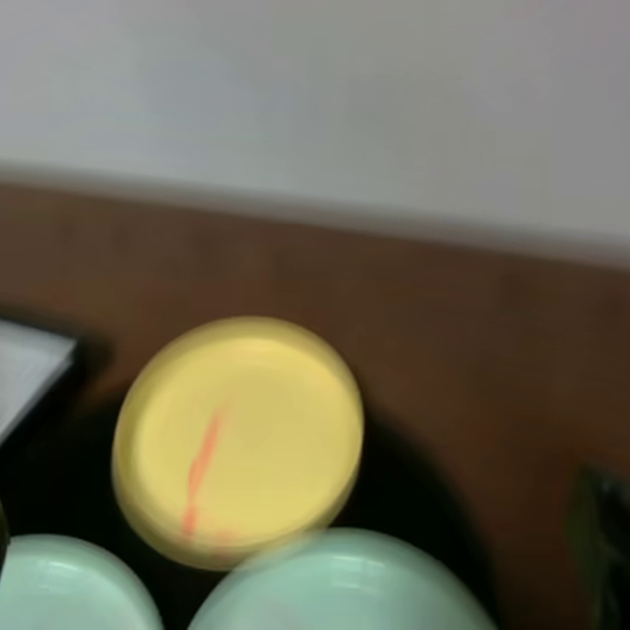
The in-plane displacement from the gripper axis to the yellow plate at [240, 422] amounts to 23 mm left and 189 mm down.
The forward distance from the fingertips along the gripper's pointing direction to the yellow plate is 294 mm.
